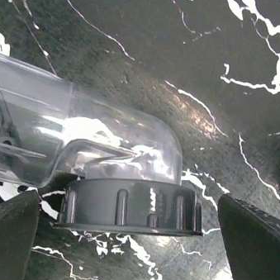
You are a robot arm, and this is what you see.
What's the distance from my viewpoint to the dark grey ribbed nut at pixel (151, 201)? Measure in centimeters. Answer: 12.5 centimeters
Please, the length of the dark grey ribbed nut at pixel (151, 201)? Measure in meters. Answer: 0.061 meters
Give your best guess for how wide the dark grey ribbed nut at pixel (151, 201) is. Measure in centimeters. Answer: 2.0 centimeters
